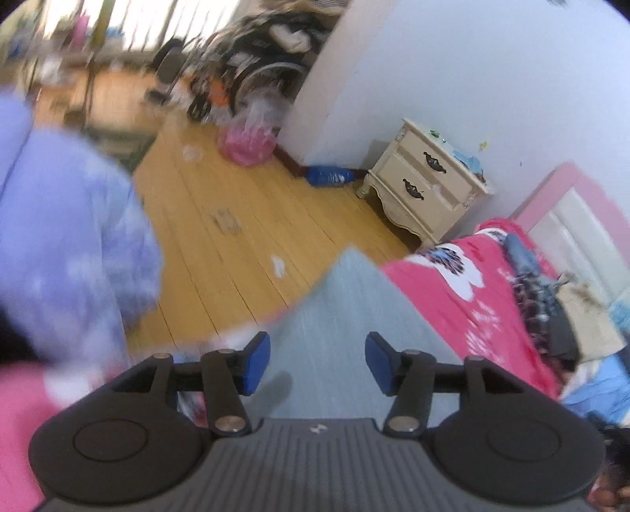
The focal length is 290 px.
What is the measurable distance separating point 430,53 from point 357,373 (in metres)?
1.48

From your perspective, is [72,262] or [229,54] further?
[229,54]

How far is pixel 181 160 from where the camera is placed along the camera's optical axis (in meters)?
1.15

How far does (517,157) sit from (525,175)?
10.4 centimetres

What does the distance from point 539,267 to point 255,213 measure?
1069 mm

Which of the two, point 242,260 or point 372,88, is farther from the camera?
point 372,88

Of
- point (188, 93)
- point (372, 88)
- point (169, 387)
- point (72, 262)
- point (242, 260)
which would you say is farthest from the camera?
point (188, 93)

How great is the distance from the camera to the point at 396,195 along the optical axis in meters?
1.43

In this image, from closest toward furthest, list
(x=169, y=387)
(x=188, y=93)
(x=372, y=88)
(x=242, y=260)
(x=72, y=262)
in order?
(x=169, y=387)
(x=72, y=262)
(x=242, y=260)
(x=372, y=88)
(x=188, y=93)

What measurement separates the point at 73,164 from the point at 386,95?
1.35 metres

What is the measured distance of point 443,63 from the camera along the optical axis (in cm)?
112.1

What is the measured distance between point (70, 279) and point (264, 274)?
70.6cm

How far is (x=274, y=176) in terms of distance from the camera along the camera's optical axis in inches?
53.83

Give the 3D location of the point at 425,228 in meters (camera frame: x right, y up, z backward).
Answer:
(0.529, 0.194, -1.359)

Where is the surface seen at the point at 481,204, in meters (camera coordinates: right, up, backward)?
(0.795, 0.307, -1.241)

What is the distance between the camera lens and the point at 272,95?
1.26 m

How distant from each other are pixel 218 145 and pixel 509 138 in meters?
1.53

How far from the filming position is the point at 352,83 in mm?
1110

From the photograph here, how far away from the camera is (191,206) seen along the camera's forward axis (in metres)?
1.01

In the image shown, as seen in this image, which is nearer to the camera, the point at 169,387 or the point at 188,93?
the point at 169,387

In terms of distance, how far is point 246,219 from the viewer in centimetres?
109.8

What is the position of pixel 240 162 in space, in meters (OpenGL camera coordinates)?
(-0.360, 0.500, -1.296)

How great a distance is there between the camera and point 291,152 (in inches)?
55.96
